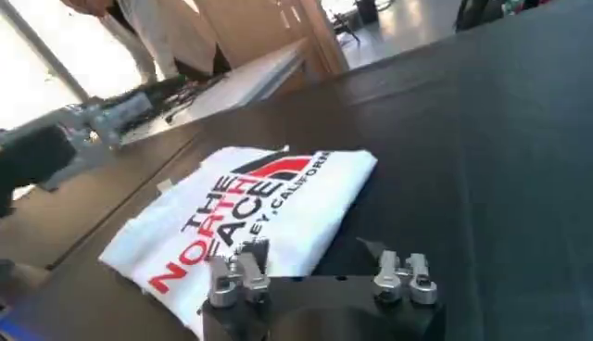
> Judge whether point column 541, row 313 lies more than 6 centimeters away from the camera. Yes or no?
Yes
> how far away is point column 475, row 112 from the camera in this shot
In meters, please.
Roughly 0.323 meters
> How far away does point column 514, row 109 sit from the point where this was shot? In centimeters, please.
Roughly 29.7 centimeters
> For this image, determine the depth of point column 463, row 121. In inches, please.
Roughly 12.6 inches
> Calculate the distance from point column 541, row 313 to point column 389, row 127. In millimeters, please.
Roughly 263 millimeters
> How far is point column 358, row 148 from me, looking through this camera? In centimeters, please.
Roughly 37.3 centimeters
